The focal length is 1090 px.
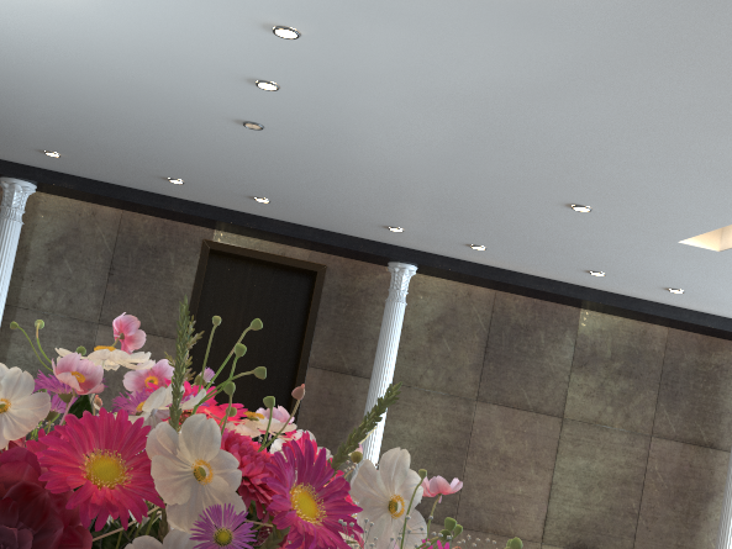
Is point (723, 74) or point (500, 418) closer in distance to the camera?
point (723, 74)

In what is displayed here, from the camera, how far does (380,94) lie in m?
4.94

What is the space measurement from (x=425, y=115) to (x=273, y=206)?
2.74 metres

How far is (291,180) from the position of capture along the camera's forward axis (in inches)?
269

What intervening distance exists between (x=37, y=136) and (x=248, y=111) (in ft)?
6.54

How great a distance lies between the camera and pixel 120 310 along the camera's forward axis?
822cm

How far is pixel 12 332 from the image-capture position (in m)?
8.05

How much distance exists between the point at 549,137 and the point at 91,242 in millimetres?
4299

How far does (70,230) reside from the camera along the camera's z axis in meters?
8.23

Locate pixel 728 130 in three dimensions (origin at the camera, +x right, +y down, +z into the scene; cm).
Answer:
(148, -59, 463)

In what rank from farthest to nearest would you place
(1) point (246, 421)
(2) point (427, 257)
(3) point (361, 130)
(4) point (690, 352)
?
(4) point (690, 352)
(2) point (427, 257)
(3) point (361, 130)
(1) point (246, 421)

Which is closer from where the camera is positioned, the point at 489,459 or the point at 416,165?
the point at 416,165

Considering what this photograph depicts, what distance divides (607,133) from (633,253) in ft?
7.66

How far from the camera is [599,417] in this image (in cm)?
885

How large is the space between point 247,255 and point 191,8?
4.25 metres

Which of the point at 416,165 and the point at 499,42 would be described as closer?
the point at 499,42

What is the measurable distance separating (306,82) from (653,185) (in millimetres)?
1855

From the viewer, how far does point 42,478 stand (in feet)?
1.81

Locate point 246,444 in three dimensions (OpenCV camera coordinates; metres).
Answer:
(-0.07, 0.10, 0.66)

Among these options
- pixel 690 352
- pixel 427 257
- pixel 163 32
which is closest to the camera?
pixel 163 32

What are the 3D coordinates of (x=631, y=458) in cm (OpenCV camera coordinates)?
(212, 148, 886)

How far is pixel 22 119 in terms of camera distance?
6.52 m

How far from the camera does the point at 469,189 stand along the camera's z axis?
247 inches
